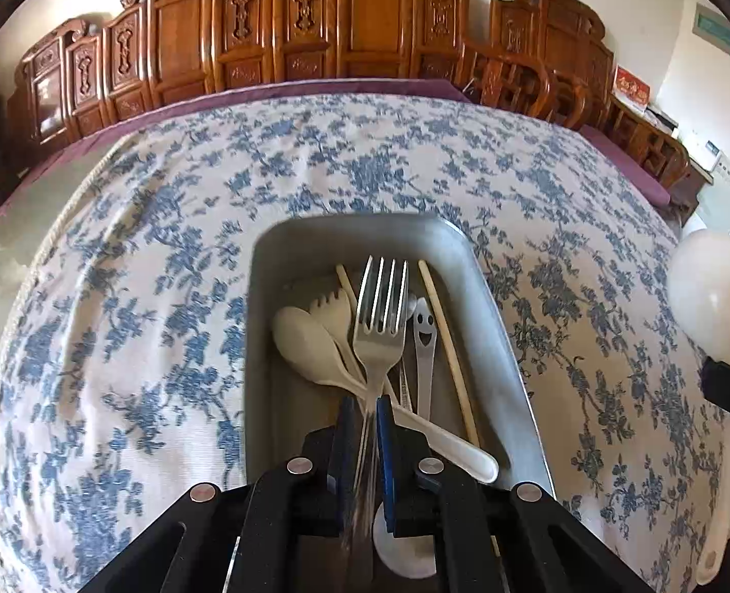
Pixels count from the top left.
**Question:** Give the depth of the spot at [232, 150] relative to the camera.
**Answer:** 34.3 cm.

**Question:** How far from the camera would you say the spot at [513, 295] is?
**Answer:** 22.8 cm.

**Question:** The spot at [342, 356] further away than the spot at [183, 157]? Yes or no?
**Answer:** No.

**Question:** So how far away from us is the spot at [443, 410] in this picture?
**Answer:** 17.1 cm.

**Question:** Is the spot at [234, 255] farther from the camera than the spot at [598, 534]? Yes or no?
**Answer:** Yes.

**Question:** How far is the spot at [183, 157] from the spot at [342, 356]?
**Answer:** 36.1 cm.

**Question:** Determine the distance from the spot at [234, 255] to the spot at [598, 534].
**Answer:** 33.7 cm.

